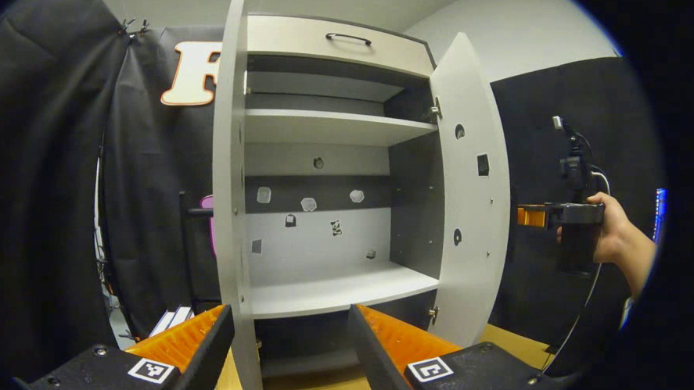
depth check: the spot at (x=208, y=225) beyond the spot at (x=78, y=223)?
yep

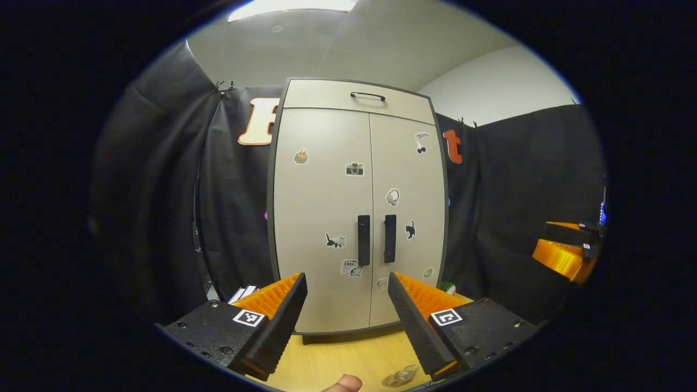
depth check: the spot at (x=402, y=235) beyond the spot at (x=252, y=153)?
nope

